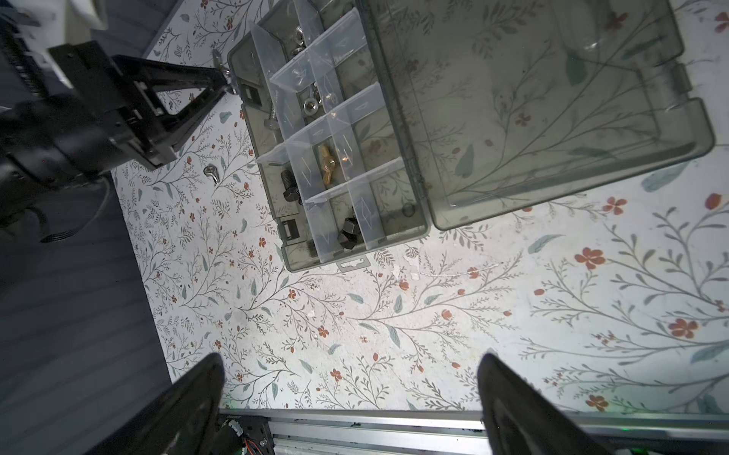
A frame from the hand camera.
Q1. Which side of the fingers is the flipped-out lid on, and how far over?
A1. right 17.4 centimeters

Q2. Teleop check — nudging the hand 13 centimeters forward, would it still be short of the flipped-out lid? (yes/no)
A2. yes

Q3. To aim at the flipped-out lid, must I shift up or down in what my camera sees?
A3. up

